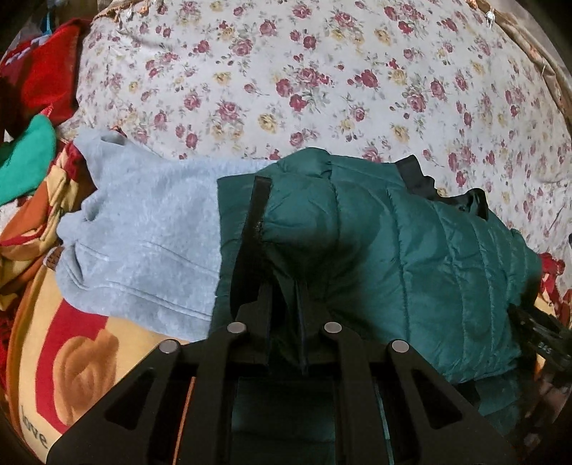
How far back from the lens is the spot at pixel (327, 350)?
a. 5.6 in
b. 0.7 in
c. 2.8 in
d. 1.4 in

c

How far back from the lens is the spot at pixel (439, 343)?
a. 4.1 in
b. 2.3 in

a

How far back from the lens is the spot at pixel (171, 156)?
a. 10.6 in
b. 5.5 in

a

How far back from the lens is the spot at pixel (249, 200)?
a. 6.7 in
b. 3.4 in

a

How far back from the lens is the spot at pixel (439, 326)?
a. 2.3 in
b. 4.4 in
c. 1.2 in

b

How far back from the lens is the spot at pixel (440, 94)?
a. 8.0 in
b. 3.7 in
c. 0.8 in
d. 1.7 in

a

